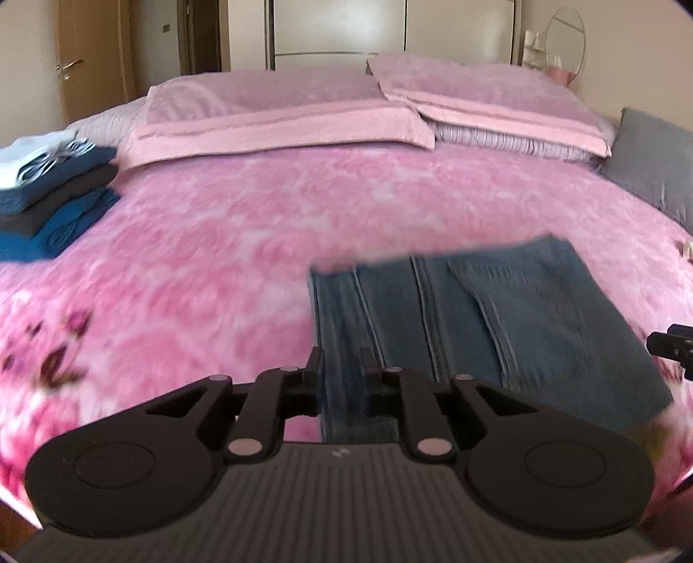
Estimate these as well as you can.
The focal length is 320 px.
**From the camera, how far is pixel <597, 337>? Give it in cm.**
22.9 centimetres

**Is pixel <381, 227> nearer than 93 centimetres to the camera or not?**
yes

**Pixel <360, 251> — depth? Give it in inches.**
14.8 inches

